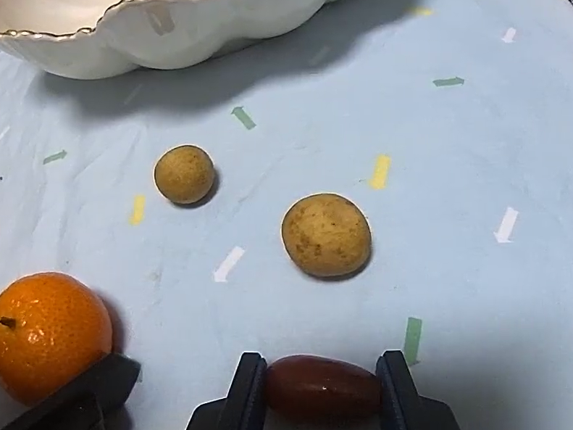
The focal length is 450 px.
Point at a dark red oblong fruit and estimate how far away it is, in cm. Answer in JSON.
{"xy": [307, 388], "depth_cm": 11.2}
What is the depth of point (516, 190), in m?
0.151
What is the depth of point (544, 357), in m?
0.122
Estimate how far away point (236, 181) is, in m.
0.171
